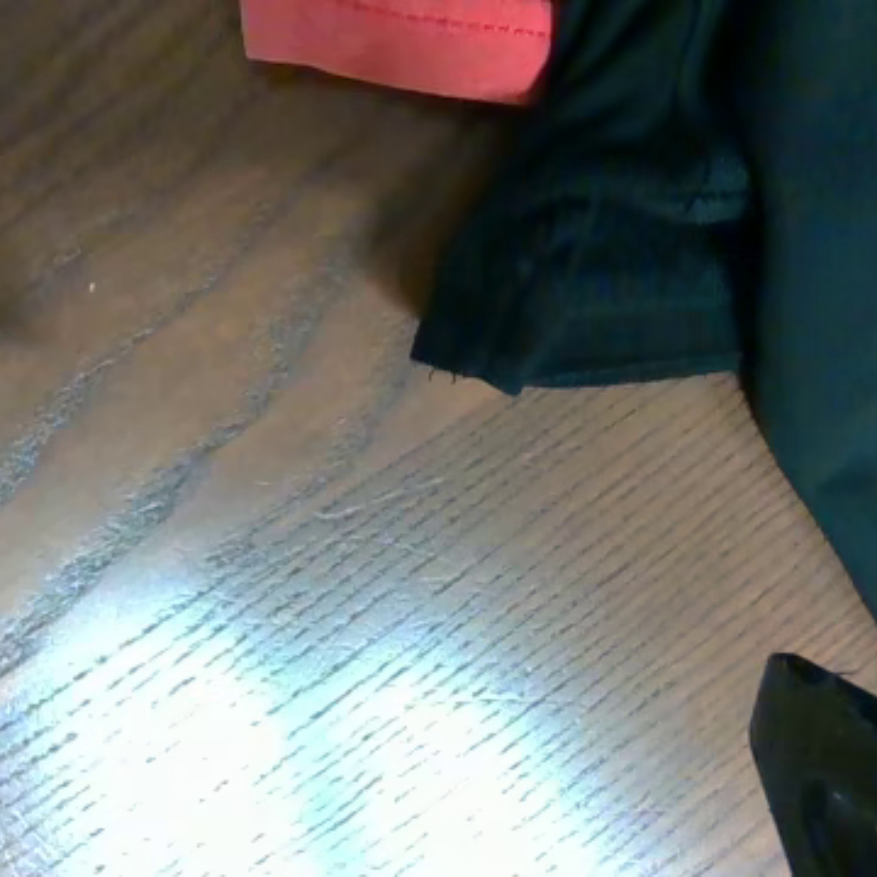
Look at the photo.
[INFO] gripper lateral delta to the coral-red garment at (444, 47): Right 1.5 centimetres.
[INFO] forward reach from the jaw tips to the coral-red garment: 8.4 centimetres.
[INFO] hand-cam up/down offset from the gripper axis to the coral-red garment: Up 7.6 centimetres.
